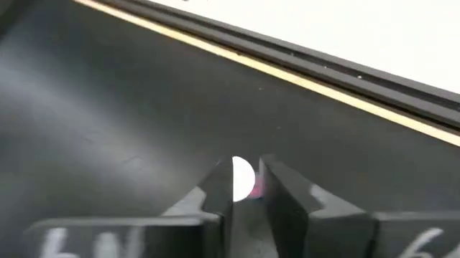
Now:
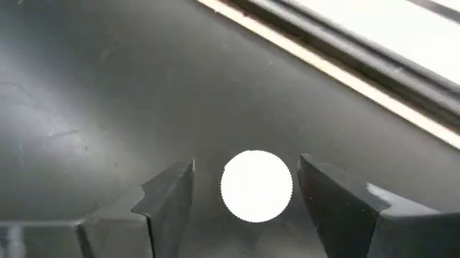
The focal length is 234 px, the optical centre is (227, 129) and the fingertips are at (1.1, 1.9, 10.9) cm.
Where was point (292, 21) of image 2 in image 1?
[272, 54]
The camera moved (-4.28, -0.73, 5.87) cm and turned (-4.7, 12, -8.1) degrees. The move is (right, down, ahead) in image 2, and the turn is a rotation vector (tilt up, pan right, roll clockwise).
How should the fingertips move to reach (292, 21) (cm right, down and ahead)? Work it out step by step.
In image 1: (272, 54)
Lens distortion: small
Corrected for the turn = (272, 54) rotated by (4.7, -12, 8.1) degrees = (235, 38)
Disparity in x = 235 - 292 = -57 px
Pixels from centre = 235 - 227 = 8 px
Depth = (focal length * move right - pixels from centre * move ahead) / disparity = (234 * (-4.28) - 8 * 5.87) / (-57) = (-1001.52 - 46.96) / (-57) = -1048.48 / (-57) = 18.4 cm
Right of the camera = (x - centre x) * depth / focal length = (292 - 227) * 18.4 / 234 = 5.1 cm
Down from the camera = (y - centre y) * depth / focal length = (21 - 129) * 18.4 / 234 = -8.5 cm
From the fingertips = (right, down, depth) - fingertips = (5.1, -8.5, 18.4) - (1.1, 1.9, 10.9) = (4.0, -10.4, 7.5) cm
Is that point where the fingertips would close? no
